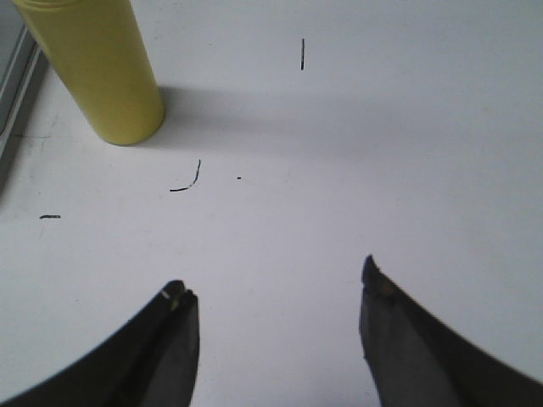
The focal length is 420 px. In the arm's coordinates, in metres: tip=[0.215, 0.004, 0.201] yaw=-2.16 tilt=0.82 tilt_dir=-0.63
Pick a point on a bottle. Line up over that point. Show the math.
Bottle: at (89, 38)
Where the gripper would land: (270, 365)
Gap right in the picture ≈ -0.106 m
Gap up in the picture ≈ 0.172 m
Picture right, in the arm's axes = (cos(yaw), sin(yaw)) = (cos(-2.16), sin(-2.16)) = (-0.556, -0.831)
Picture up, in the arm's axes = (-sin(yaw), cos(yaw)) = (0.831, -0.556)
Move = gap right * picture right + gap up * picture up = -0.106 * (-0.556, -0.831) + 0.172 * (0.831, -0.556) = (0.202, -0.008) m
Goal = tip + move = (0.215, 0.004) + (0.202, -0.008) = (0.417, -0.004) m
Length of the move = sqrt(0.202^2 + (-0.008)^2) = 0.202 m
Lined up to begin with (within 0.02 m)? 0.202 >= 0.02, so no
